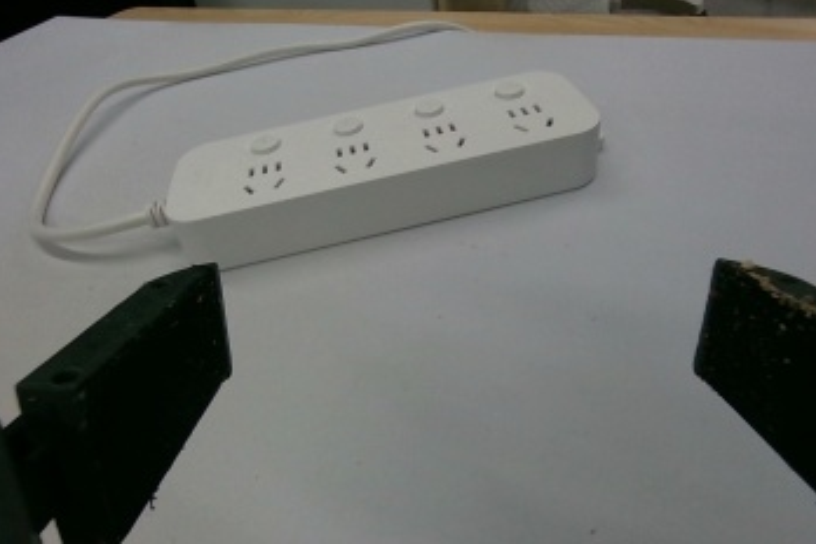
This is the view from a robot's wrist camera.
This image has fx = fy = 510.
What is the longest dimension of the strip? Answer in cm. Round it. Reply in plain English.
It's 20cm long.
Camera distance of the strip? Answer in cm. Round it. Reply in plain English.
Estimated at 23cm.
